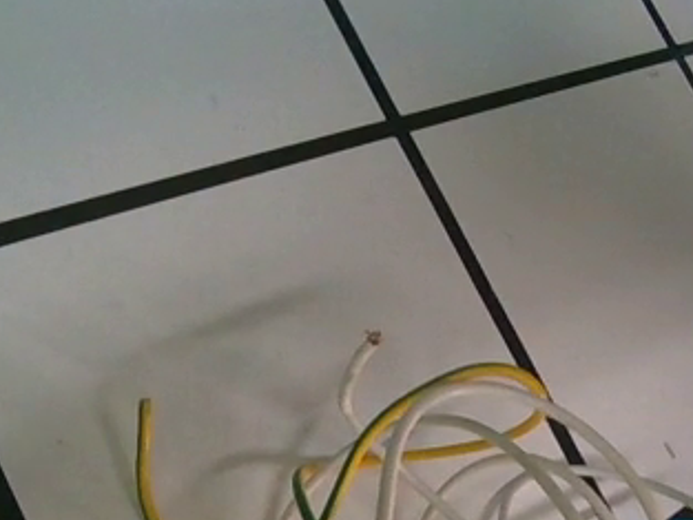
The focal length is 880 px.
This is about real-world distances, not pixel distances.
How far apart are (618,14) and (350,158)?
0.336ft

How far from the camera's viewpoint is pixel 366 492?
15.0cm

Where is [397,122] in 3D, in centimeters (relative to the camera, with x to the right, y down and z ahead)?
(1.1, -2.8, 18.7)

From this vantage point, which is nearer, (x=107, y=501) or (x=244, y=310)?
(x=107, y=501)

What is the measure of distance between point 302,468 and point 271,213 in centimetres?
4.8

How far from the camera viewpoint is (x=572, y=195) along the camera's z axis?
20.1 cm

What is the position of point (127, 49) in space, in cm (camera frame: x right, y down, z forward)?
(-4.0, -3.8, 16.5)

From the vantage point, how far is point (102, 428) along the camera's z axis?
0.135 m

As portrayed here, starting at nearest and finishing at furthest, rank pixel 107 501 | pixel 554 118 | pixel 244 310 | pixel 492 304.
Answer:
pixel 107 501 < pixel 244 310 < pixel 492 304 < pixel 554 118

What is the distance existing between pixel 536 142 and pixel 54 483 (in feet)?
0.424

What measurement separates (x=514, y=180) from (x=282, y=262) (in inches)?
2.45

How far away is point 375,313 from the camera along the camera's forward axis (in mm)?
165

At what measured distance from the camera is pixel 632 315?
0.194 meters

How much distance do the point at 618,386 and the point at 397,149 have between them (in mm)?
69

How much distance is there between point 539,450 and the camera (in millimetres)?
169

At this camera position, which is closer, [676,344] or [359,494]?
[359,494]

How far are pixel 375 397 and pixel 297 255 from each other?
30 mm

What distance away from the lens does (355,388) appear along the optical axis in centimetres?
15.7

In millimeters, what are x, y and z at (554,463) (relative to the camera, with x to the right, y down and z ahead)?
(39, 38, 158)

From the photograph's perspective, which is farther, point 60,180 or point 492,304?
point 492,304

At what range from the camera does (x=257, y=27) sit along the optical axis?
0.593 ft

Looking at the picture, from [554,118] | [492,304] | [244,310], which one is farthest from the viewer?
[554,118]

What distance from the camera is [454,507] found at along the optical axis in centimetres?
15.5
